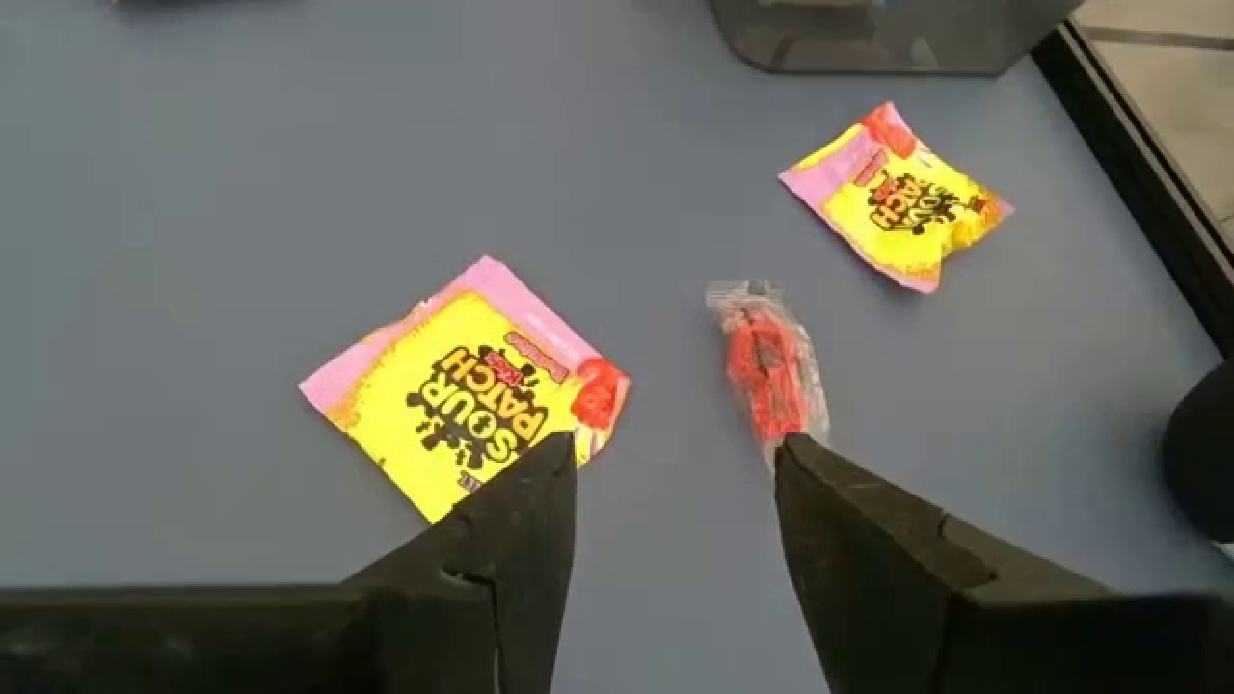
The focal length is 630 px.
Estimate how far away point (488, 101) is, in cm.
26.1
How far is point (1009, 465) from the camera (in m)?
0.233
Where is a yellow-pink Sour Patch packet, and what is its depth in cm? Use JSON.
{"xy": [465, 388], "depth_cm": 19.7}
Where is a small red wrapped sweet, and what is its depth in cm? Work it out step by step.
Position in the image: (770, 363)
Opposite edges: (732, 381), (813, 346)
Apparent size = √((813 − 732)² + (381 − 346)²) = 88 px
Actual size ≈ 3.1 cm
Depth = focal length × actual size / apparent size = 630 × 3.1 / 88 = 22.2 cm
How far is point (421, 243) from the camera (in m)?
0.224
